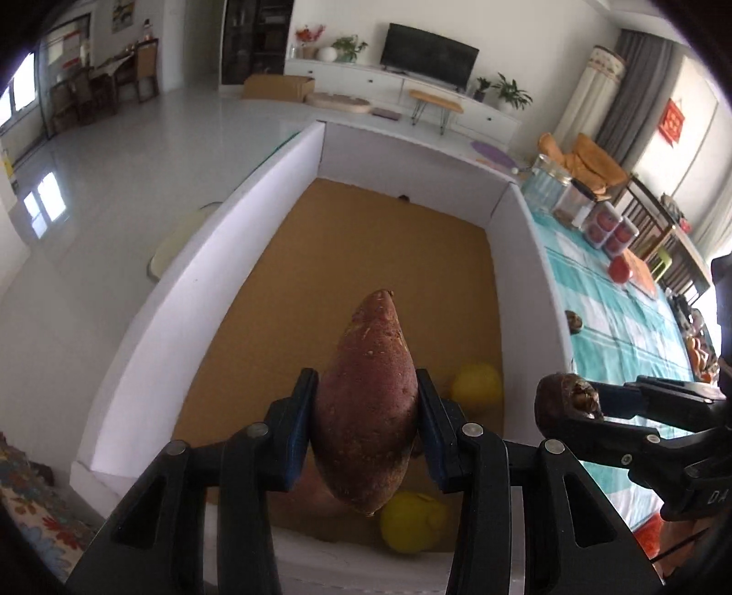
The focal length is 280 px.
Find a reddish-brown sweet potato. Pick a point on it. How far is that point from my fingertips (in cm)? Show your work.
Where the fingertips would meet: pixel (362, 376), depth ≈ 13.1 cm
Reddish-brown sweet potato: pixel (364, 408), depth ≈ 8.6 cm
Ahead = object depth − fingertip depth = 8.6 − 13.1 = -4.5 cm
Right of the fingertips ≈ 0.1 cm
Down from the fingertips ≈ -0.1 cm
Distance = √(ahead² + right² + down²) = √((-4.5)² + 0.1² + (-0.1)²) = 4.5 cm
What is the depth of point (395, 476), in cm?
8.2
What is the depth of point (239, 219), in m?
0.206
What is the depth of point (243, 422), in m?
0.191
